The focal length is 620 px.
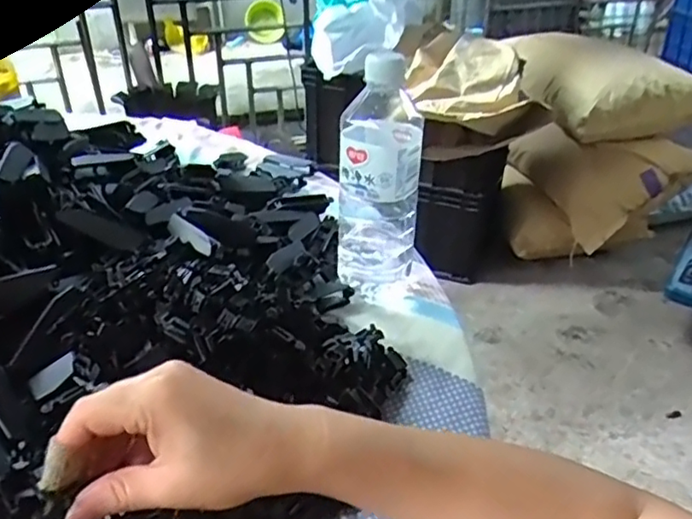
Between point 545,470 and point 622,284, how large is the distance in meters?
1.946

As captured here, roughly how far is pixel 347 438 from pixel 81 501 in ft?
0.419

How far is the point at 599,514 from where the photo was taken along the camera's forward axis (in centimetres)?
33.5

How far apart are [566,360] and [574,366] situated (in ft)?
0.095

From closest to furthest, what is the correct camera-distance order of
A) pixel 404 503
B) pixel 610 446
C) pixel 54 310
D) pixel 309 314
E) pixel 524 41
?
1. pixel 404 503
2. pixel 54 310
3. pixel 309 314
4. pixel 610 446
5. pixel 524 41

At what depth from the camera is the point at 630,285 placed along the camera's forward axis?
2116 mm

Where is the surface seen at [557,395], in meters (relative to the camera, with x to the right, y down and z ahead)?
(0.561, 0.361, 1.644)

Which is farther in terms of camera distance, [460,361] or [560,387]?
[560,387]

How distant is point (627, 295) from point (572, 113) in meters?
0.690

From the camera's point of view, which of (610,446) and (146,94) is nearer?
(610,446)

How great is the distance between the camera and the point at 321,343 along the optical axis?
45.9 cm

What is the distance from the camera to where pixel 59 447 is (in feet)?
0.939

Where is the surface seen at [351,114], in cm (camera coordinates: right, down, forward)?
(0.5, -11.9, 51.1)

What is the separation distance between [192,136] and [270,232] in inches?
14.62

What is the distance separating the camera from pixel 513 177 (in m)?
2.469

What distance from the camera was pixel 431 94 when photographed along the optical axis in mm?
1672

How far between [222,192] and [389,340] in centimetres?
28.2

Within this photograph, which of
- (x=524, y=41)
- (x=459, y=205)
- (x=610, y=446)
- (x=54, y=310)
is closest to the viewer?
(x=54, y=310)

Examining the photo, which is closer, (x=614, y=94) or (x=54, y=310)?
(x=54, y=310)

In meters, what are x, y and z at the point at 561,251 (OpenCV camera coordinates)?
(0.752, -0.028, 2.171)

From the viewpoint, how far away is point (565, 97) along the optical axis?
2.251m

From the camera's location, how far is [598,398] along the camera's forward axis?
1.633 metres

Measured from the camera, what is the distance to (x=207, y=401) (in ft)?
0.958
